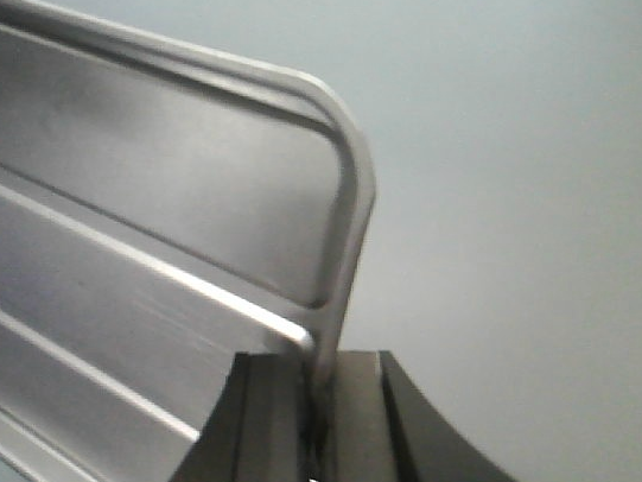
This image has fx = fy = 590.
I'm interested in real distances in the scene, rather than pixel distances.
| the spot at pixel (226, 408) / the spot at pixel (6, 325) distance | 94 millimeters |
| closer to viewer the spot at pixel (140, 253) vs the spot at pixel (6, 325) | the spot at pixel (140, 253) |
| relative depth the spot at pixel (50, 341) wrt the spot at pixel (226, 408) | 59 millimeters |
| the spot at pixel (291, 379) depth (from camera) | 99 millimeters |
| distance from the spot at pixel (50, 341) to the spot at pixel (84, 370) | 12 millimeters |
